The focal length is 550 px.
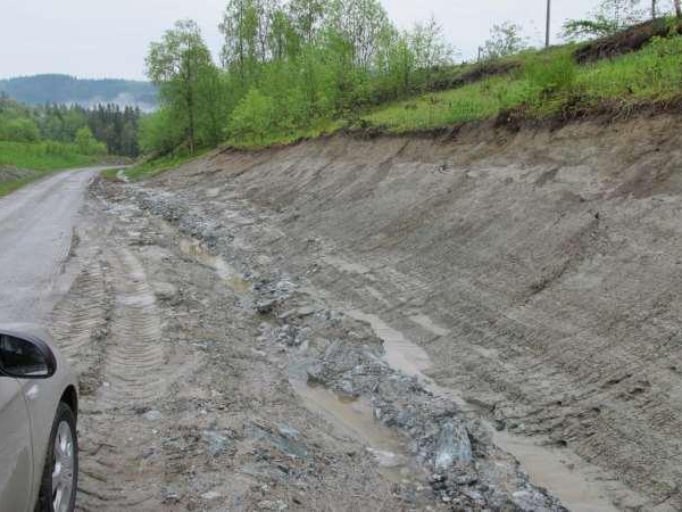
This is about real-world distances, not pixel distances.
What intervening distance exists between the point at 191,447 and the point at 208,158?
37660 millimetres

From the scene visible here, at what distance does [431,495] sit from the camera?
16.4 feet

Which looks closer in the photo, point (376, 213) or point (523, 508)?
point (523, 508)

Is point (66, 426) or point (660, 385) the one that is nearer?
point (66, 426)

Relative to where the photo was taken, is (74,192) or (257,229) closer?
(257,229)

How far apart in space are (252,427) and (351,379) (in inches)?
92.9

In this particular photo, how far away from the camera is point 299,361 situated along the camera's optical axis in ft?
27.1

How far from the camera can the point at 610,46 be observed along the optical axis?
18454 millimetres

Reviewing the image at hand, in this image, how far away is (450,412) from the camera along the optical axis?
6413 mm

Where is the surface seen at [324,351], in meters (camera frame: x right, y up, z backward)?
(-0.25, -1.45, -8.48)

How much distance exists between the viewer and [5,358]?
9.49ft

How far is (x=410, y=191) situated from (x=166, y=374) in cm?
915

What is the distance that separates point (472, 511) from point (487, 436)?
136cm

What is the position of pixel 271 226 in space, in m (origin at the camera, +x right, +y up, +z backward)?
(-2.24, 0.93, -17.69)

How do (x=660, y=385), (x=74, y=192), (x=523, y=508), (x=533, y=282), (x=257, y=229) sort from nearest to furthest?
(x=523, y=508) < (x=660, y=385) < (x=533, y=282) < (x=257, y=229) < (x=74, y=192)

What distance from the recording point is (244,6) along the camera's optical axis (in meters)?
53.1

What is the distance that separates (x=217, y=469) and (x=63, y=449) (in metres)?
1.30

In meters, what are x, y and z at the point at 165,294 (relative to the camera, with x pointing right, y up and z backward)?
(-3.30, -0.71, -10.38)

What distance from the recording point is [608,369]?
634 cm

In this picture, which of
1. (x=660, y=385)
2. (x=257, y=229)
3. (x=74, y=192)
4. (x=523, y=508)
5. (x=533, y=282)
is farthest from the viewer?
(x=74, y=192)

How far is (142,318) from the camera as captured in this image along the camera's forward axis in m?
8.95

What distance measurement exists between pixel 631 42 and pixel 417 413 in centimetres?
1649

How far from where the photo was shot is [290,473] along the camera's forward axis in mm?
4689
